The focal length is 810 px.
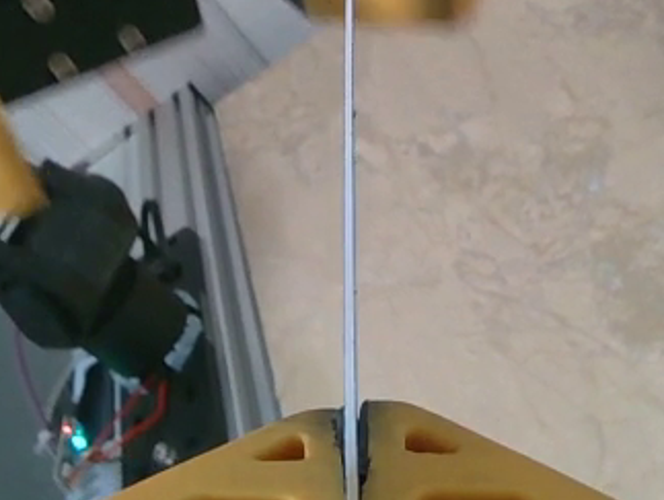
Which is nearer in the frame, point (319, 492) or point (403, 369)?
point (319, 492)

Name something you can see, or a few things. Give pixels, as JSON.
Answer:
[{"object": "card", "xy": [352, 180]}]

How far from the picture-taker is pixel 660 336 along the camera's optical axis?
36.4cm

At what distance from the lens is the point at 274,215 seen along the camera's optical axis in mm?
579

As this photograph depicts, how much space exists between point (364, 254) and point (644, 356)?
7.40 inches

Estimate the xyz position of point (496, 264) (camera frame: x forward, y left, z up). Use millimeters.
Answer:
(440, -89, -7)

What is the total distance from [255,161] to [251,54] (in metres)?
0.18

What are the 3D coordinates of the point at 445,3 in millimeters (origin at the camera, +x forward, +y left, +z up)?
(120, -17, 38)

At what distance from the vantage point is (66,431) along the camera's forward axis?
0.55 meters

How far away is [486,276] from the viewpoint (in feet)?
1.44

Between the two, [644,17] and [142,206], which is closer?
[644,17]

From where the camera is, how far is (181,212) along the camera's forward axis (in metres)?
0.65

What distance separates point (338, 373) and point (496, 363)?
0.10 metres

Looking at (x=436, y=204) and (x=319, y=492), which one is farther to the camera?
(x=436, y=204)

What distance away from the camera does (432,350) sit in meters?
0.43

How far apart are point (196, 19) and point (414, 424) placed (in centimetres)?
12.1

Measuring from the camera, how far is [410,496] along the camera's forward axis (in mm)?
73

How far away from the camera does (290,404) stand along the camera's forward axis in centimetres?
46.5
